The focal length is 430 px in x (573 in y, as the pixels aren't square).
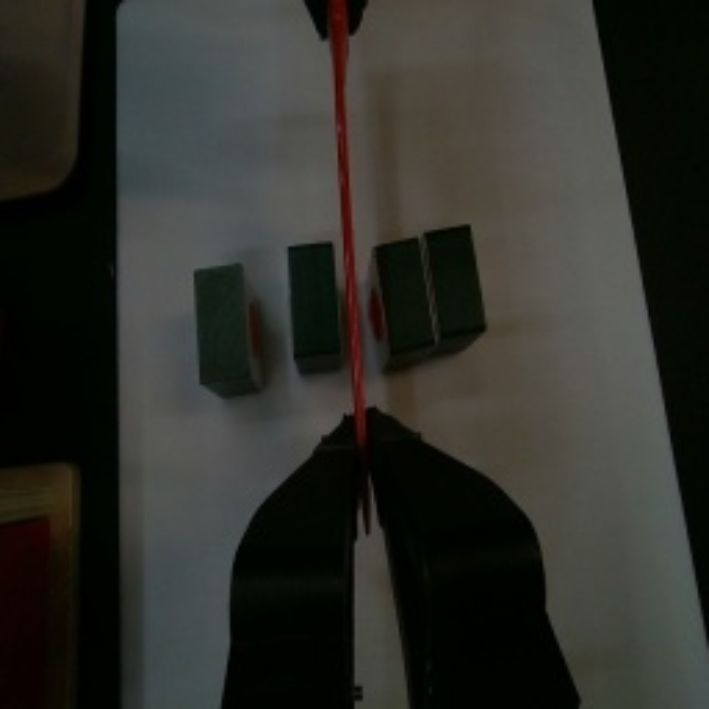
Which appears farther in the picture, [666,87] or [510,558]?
[666,87]

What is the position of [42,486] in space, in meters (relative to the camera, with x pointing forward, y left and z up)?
(0.179, 0.133, -0.041)

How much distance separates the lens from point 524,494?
0.601 ft

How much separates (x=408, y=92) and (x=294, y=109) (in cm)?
5.8

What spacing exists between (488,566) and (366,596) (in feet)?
0.383

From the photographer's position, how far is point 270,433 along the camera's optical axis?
0.613 ft

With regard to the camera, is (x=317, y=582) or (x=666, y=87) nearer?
(x=317, y=582)

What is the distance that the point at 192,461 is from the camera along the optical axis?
185 millimetres

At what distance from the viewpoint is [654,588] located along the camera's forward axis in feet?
0.580

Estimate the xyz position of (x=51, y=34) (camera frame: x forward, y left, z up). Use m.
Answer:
(0.218, 0.157, 0.124)

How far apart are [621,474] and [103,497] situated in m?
0.224

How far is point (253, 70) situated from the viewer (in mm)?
218

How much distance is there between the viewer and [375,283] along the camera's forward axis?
0.175m

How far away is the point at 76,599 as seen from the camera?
0.570 ft

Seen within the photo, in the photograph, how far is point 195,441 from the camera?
0.186 metres

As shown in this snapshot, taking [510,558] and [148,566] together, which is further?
[148,566]

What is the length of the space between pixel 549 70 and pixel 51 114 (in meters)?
0.254
